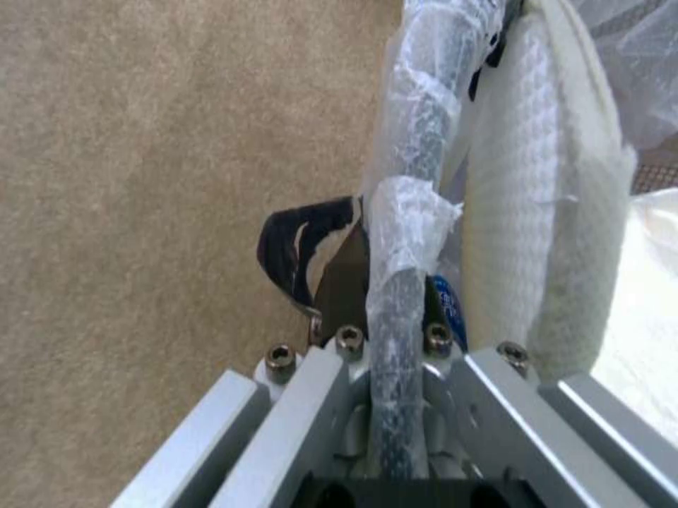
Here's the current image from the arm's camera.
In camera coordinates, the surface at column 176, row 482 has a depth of 2.4 inches.
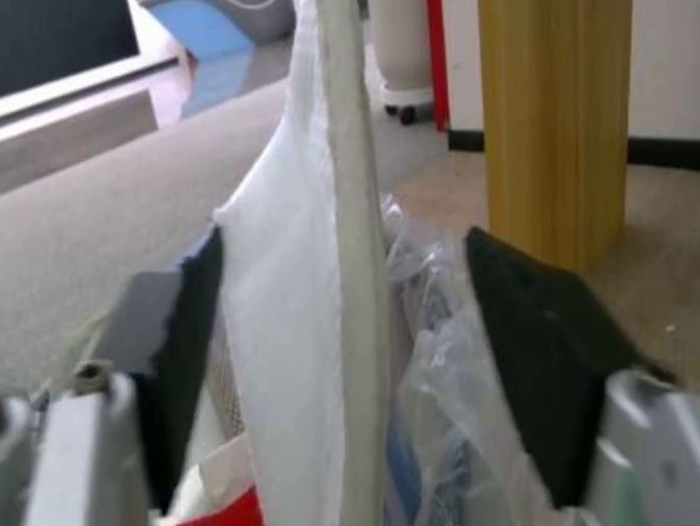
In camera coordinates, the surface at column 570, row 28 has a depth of 31.1 inches.
